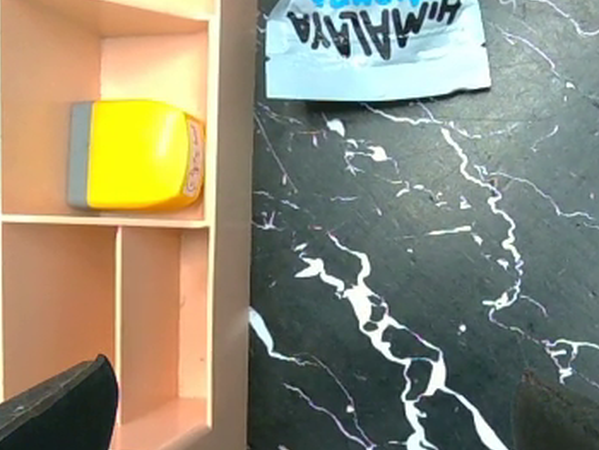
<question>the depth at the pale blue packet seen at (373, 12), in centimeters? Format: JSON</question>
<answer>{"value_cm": 27.3}</answer>
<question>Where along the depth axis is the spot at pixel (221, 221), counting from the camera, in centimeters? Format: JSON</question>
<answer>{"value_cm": 27.2}</answer>
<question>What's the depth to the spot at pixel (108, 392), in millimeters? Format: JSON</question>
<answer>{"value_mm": 144}</answer>
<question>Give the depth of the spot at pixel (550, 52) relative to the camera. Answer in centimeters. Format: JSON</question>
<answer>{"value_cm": 27.1}</answer>
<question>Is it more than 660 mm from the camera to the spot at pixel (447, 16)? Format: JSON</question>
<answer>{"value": false}</answer>
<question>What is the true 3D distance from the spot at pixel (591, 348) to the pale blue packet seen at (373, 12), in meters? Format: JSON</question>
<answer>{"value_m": 0.159}</answer>
